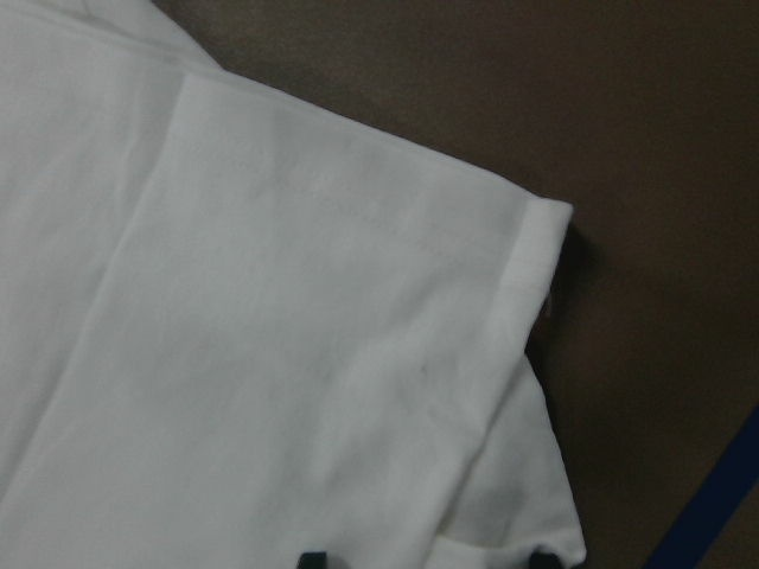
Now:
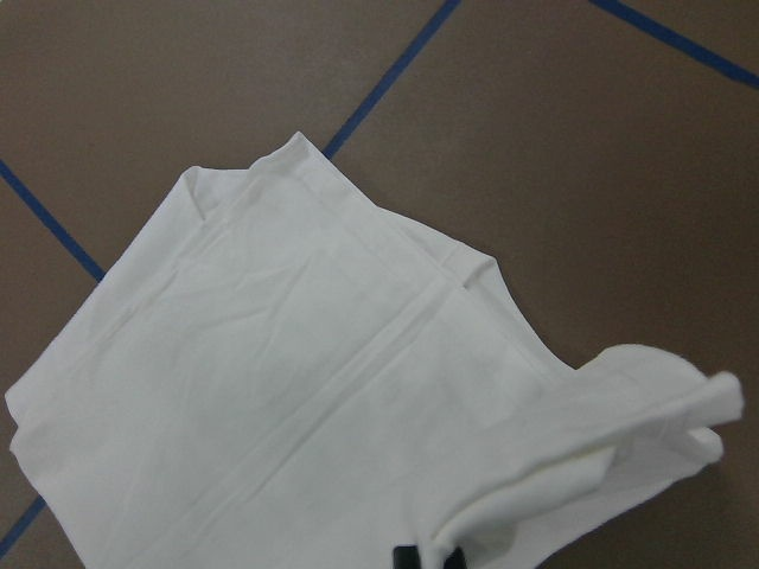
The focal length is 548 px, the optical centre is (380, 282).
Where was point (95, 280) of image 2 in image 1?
out of view
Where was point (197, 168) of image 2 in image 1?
out of view
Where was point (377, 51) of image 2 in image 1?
out of view
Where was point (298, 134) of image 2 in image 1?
out of view
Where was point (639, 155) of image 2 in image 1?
out of view
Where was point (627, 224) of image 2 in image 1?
out of view
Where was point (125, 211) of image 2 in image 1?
out of view
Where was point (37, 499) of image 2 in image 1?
out of view
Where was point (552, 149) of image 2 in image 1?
out of view
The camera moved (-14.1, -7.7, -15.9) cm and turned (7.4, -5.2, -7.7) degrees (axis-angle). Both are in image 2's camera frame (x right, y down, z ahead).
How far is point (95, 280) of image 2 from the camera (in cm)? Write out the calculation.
In image 1: out of view, so can't triangulate
Depth by eye ≈ 44.7 cm
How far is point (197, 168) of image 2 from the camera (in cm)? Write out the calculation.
In image 1: out of view, so can't triangulate
Depth by eye ≈ 43.9 cm
